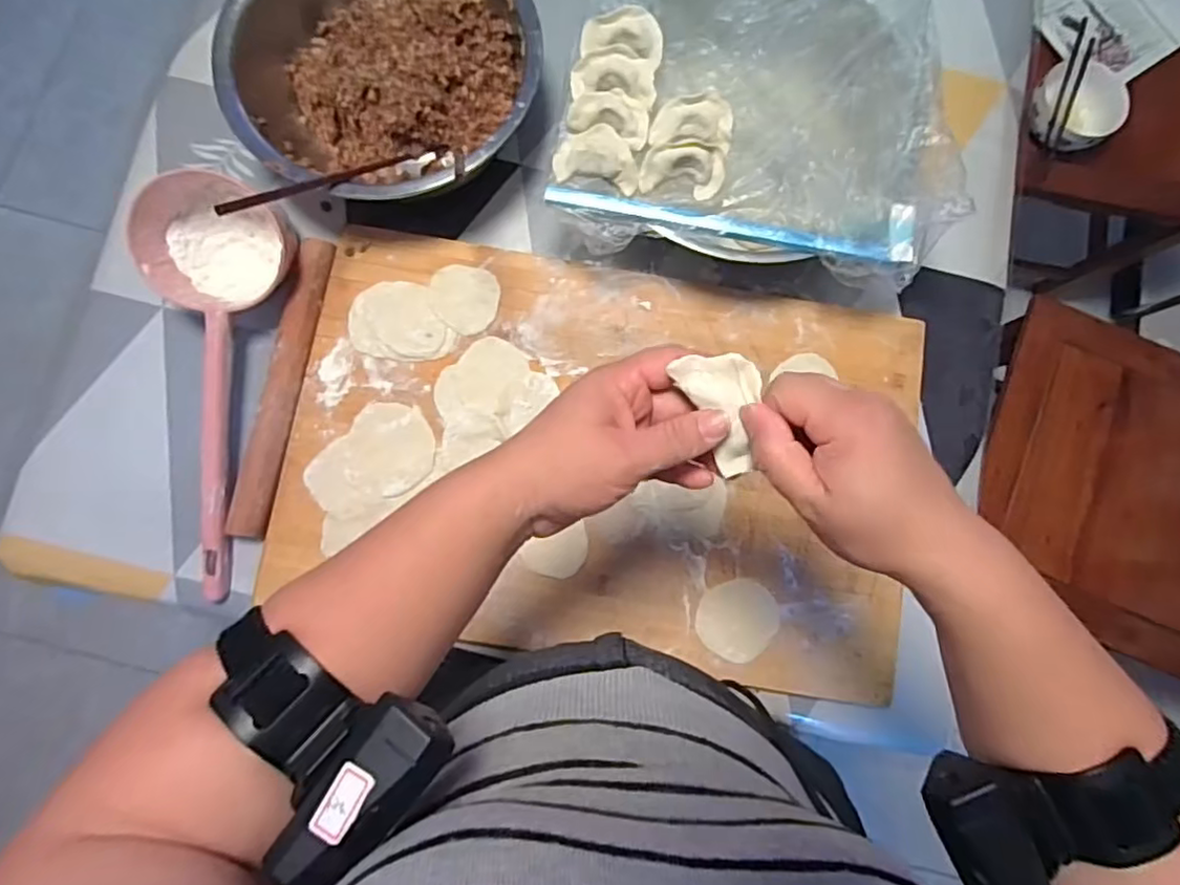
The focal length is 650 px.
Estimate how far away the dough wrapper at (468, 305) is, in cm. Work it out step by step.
Opposite edges: (429, 294), (501, 294)
True span ≈ 6.6 cm
Span in the image = 501 − 429 = 72 px
Distance = focal length × true span ÷ span in the image = 650 × 6.6 ÷ 72 = 59.6 cm
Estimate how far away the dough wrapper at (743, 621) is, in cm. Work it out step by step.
Opposite edges: (694, 619), (781, 619)
True span ≈ 7.7 cm
Span in the image = 781 − 694 = 87 px
Distance = focal length × true span ÷ span in the image = 650 × 7.7 ÷ 87 = 57.5 cm
